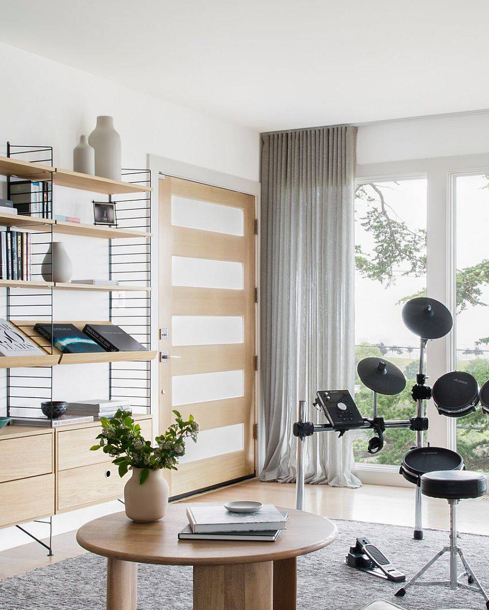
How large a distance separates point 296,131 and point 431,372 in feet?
7.02

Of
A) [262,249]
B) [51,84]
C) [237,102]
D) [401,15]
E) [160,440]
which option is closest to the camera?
[160,440]

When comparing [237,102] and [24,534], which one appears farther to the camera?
[237,102]

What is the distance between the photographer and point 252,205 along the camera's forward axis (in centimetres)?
637

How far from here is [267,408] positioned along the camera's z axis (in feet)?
20.8

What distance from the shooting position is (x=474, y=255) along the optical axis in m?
5.79

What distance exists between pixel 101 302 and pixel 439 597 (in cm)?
263

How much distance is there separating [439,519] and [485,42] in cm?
277

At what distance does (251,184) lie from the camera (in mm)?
6331

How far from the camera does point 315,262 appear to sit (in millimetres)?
6131

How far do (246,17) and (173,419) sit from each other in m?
2.63

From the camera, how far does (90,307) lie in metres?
4.81

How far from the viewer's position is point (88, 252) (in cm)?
482

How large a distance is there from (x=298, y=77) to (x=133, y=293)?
5.49 ft

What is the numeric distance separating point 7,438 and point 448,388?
2.26m

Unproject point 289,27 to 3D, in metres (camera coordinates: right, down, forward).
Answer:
(0.23, -1.37, 4.04)

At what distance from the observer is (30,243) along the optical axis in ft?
14.5

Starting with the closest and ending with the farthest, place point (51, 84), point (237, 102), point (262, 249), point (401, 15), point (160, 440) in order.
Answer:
point (160, 440), point (401, 15), point (51, 84), point (237, 102), point (262, 249)

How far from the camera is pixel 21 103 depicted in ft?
14.5

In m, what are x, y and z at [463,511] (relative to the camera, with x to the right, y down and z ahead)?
(1.43, 1.34, 5.07)

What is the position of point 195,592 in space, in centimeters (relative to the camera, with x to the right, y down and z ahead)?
(-16, 95, 258)

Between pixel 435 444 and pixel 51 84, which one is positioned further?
pixel 435 444
